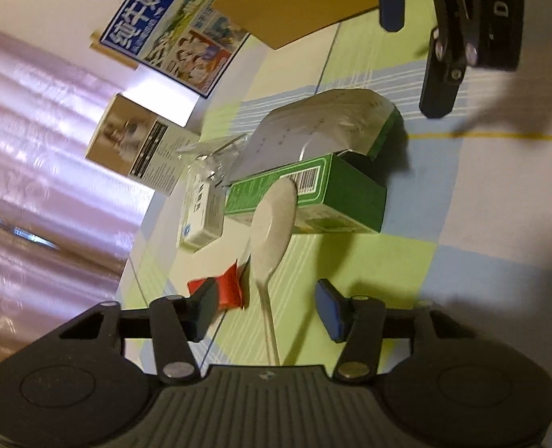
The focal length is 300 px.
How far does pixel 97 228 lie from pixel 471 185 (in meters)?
1.277

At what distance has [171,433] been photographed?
1.65 inches

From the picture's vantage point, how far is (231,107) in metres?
0.436

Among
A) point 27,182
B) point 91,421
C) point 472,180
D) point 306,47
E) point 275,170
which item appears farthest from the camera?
point 27,182

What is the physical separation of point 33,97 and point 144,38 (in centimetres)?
89.7

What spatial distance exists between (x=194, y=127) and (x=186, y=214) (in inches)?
10.43

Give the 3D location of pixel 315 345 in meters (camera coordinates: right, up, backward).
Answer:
(0.025, -0.076, -0.175)

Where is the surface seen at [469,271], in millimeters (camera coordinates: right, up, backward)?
(93, -23, -122)

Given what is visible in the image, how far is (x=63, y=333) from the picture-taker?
68 millimetres

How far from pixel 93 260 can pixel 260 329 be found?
1093mm

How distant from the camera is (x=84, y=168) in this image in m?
1.073

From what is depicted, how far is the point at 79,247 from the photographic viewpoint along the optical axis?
1.022 meters

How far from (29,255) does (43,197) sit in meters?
0.251

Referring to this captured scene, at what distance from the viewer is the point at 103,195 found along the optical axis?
1.121 metres

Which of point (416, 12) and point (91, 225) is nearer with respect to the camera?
point (416, 12)

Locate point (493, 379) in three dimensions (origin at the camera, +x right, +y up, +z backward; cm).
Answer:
(5.0, -3.6, -4.8)

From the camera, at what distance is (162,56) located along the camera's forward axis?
1.584 ft

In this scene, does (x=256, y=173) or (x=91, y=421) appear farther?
(x=256, y=173)

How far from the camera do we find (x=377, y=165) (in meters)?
0.190

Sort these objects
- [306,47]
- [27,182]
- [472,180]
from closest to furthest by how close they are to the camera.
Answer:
[472,180], [306,47], [27,182]

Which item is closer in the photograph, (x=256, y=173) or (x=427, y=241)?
(x=427, y=241)

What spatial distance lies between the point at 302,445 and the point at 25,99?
56.94 inches

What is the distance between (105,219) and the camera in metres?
1.117
